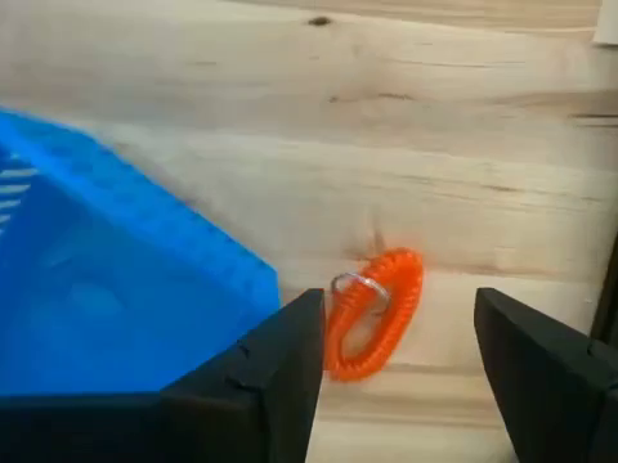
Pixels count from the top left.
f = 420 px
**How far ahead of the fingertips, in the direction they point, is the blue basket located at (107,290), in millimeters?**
Roughly 45 mm.

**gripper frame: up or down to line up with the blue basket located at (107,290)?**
Move down.

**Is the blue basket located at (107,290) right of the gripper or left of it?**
Easy: left.

